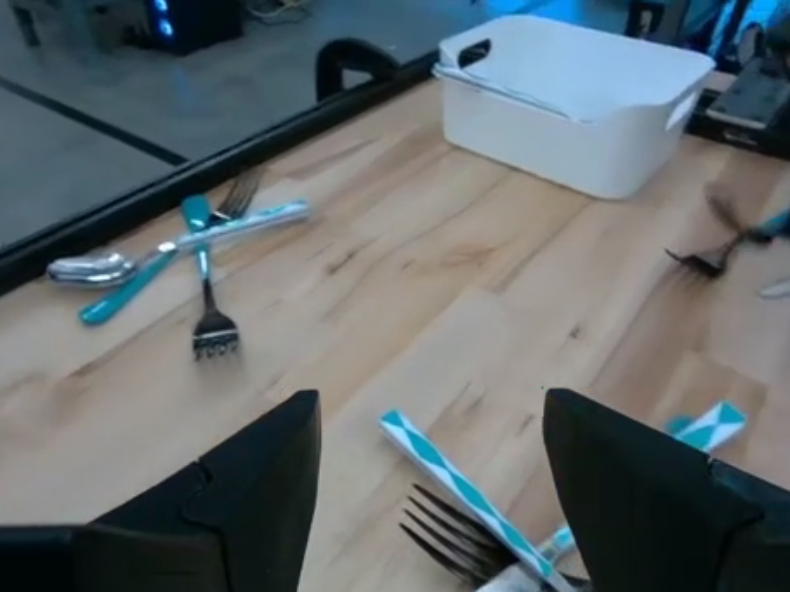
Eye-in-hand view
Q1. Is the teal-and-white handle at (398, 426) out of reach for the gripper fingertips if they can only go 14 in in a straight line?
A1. No

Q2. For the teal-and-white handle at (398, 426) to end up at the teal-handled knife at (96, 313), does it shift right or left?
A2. Left

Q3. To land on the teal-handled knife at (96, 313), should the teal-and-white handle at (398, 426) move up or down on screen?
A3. Up

